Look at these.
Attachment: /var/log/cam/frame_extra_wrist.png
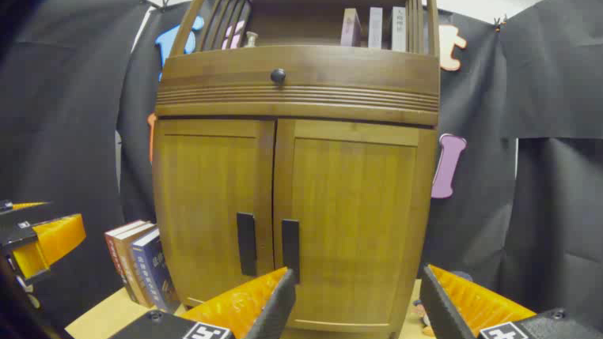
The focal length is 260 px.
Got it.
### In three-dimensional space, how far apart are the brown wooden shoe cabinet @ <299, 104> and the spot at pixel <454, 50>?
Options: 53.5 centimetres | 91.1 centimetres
91.1 centimetres

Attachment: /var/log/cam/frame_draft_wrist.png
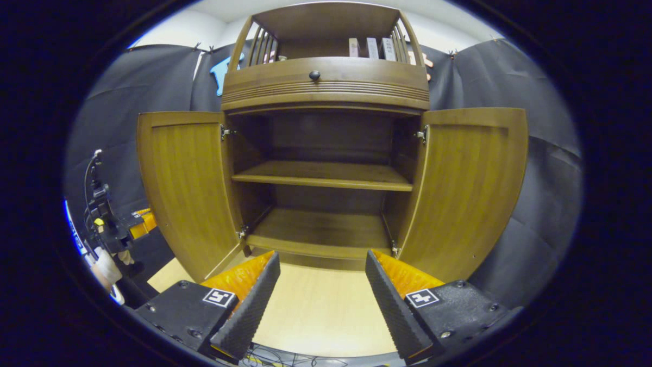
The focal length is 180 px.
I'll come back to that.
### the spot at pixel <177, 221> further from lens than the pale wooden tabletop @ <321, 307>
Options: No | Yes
No

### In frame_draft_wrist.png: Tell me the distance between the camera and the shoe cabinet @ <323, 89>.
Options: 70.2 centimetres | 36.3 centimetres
36.3 centimetres

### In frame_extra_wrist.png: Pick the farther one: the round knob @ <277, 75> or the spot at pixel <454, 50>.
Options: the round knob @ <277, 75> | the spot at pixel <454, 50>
the spot at pixel <454, 50>

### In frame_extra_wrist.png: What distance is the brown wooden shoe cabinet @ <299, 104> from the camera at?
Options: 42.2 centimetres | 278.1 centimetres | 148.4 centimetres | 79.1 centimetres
42.2 centimetres

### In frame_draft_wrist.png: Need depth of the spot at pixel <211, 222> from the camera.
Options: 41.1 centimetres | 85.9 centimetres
41.1 centimetres

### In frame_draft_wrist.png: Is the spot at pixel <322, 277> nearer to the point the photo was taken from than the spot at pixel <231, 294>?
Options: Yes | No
No

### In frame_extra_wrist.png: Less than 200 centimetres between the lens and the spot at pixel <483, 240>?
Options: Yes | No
Yes

